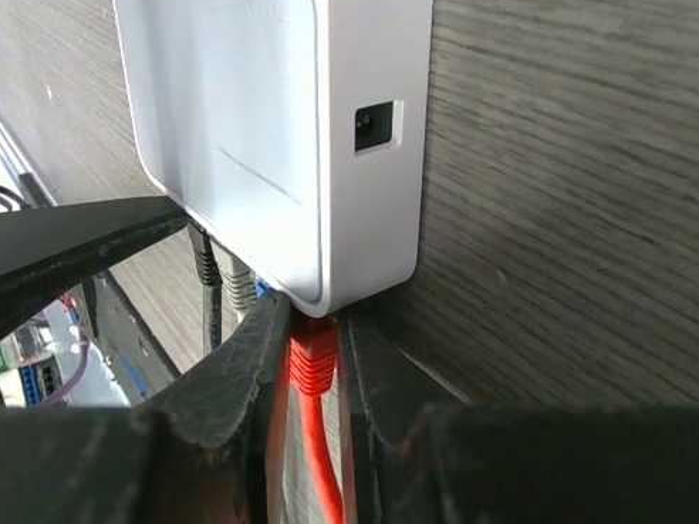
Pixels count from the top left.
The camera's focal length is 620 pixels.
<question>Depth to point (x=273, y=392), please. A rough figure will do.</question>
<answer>9 cm</answer>
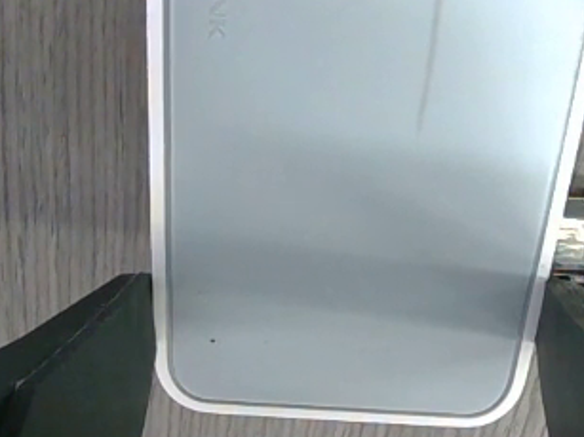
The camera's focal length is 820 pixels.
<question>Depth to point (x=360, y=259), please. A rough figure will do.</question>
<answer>14 cm</answer>
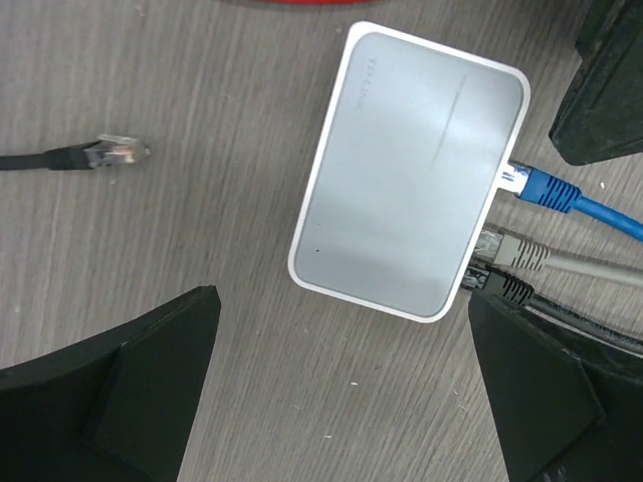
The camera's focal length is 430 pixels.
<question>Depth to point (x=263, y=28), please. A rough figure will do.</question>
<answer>18 cm</answer>
